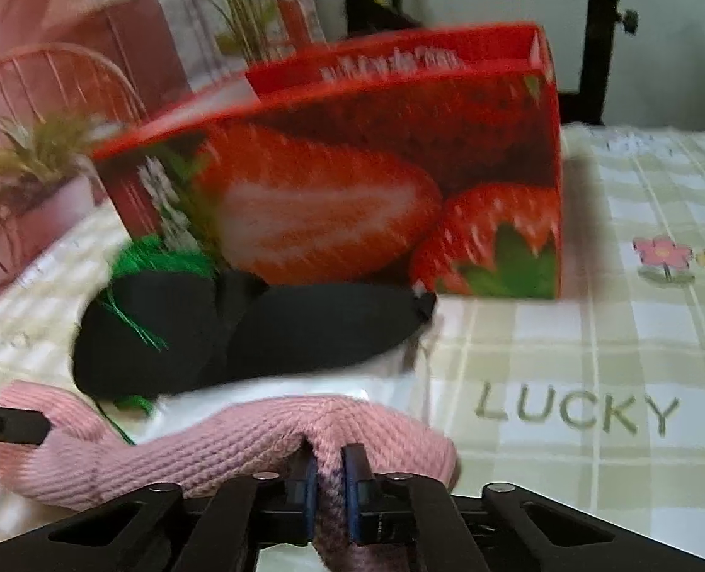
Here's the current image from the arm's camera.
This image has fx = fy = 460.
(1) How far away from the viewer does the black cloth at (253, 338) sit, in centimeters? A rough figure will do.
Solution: That's 26 cm.
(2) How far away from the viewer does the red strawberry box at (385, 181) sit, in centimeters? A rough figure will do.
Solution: That's 24 cm.
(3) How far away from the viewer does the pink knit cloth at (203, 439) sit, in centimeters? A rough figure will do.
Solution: That's 14 cm.
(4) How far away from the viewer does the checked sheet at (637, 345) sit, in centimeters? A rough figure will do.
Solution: That's 20 cm.
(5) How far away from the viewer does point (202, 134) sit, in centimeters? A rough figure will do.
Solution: That's 26 cm.
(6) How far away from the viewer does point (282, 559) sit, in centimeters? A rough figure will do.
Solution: That's 16 cm.
